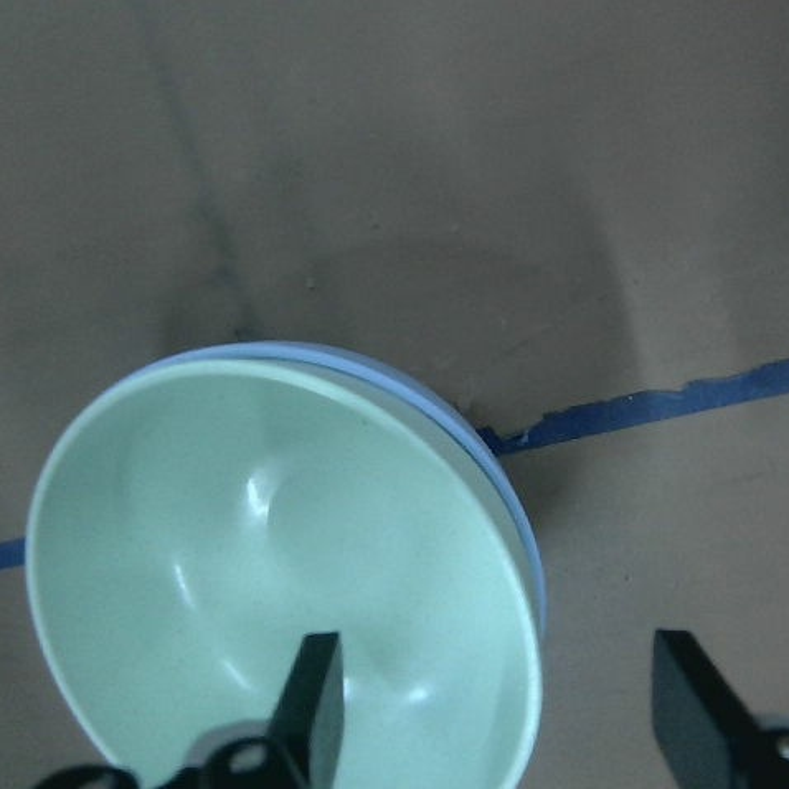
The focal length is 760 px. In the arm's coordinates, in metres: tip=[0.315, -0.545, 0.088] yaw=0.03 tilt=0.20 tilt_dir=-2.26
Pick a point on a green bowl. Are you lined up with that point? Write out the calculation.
Green bowl: at (231, 509)
Where the gripper would land: (513, 515)
Error right in the picture ≈ -0.085 m
Error up in the picture ≈ 0.006 m
Picture right, in the arm's axes = (cos(yaw), sin(yaw)) = (cos(0.03), sin(0.03)) = (1.000, 0.030)
Picture up, in the arm's axes = (-sin(yaw), cos(yaw)) = (-0.030, 1.000)
Move = error right * picture right + error up * picture up = -0.085 * (1.000, 0.030) + 0.006 * (-0.030, 1.000) = (-0.085, 0.003) m
New position = tip + move = (0.315, -0.545) + (-0.085, 0.003) = (0.230, -0.542) m
Length of the move = sqrt((-0.085)^2 + 0.003^2) = 0.085 m
Lined up (within 0.02 m)? 0.085 >= 0.02, so no
